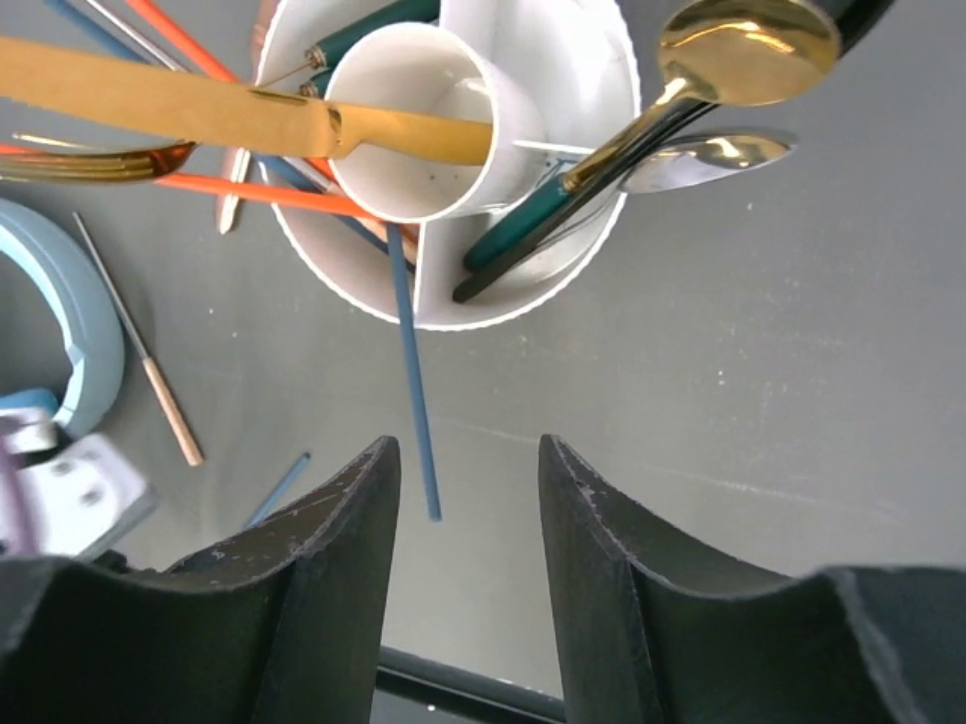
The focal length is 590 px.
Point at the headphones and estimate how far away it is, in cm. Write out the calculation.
Pixel: (35, 242)
Edge pixels: (36, 213), (100, 418)
Span in pixels = √((100 - 36)² + (418 - 213)²) = 215 px
Actual span ≈ 13.8 cm
Distance from the camera = focal length × actual span / span in pixels = 590 × 13.8 / 215 = 37.9 cm
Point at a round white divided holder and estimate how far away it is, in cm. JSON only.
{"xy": [565, 52], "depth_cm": 25.5}
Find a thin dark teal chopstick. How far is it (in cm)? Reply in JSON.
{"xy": [400, 279], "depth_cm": 24.2}
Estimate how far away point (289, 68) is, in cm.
22.7
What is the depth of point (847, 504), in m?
0.307
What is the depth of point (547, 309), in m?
0.320
